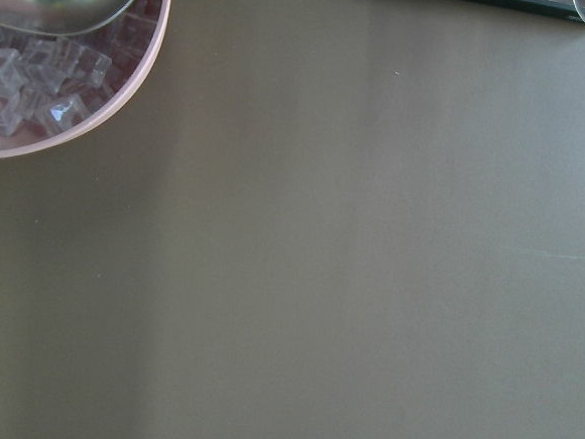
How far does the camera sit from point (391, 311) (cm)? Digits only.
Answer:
36.2
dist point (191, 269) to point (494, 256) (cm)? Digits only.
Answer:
23.6
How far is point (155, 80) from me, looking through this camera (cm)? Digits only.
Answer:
33.4
